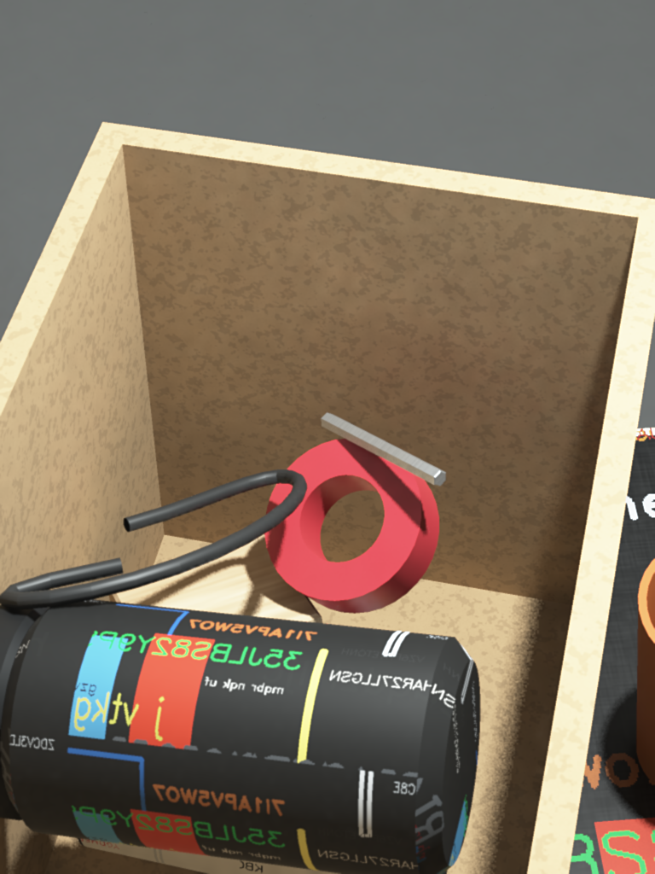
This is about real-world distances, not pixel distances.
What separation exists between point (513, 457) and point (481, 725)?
109 millimetres

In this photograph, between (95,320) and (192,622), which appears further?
(95,320)

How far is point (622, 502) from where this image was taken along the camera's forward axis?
568 millimetres

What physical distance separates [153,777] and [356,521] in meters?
0.278

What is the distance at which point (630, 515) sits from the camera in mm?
848

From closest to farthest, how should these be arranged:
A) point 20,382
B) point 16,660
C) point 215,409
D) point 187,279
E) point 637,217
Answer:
point 16,660, point 20,382, point 637,217, point 187,279, point 215,409

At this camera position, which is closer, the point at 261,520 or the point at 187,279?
the point at 261,520

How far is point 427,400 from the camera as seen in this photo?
0.739 metres

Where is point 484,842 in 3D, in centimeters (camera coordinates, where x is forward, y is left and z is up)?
(73.8, -6.0, -15.4)

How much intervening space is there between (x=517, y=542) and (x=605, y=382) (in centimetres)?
10.4

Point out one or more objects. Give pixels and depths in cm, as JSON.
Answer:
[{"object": "jar", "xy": [239, 736], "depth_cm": 53.2}]

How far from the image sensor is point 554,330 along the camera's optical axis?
69.7cm

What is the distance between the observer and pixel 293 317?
0.722 metres

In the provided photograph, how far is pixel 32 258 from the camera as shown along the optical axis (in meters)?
2.221

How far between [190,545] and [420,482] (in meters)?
0.180

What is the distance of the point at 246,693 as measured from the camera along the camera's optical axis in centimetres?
53.6

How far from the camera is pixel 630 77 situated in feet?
7.989

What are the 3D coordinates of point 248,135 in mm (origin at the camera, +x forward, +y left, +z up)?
(2364, 96, 367)
